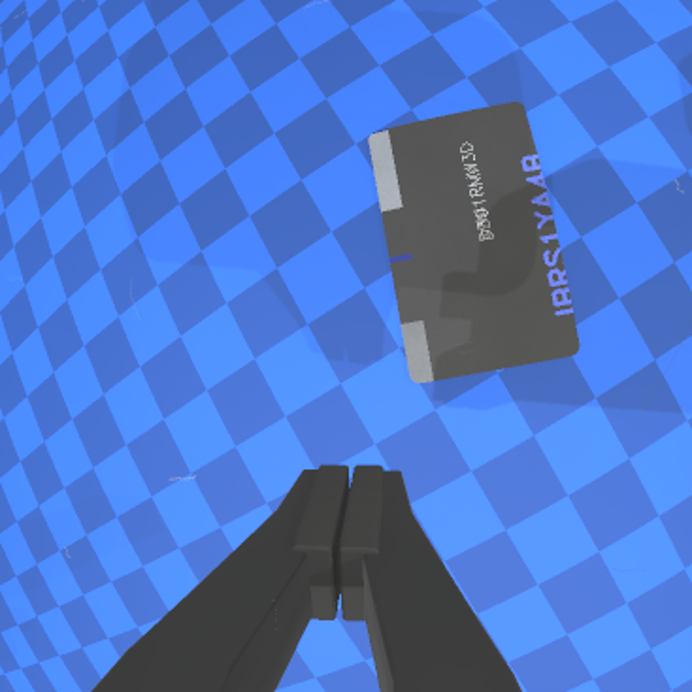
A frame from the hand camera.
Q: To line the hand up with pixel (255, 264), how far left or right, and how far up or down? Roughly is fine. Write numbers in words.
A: left four centimetres / up five centimetres
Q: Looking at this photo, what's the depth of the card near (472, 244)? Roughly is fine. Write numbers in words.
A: seventeen centimetres
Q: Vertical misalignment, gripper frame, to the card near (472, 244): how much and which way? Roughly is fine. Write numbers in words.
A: up five centimetres
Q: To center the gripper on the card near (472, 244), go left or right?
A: right
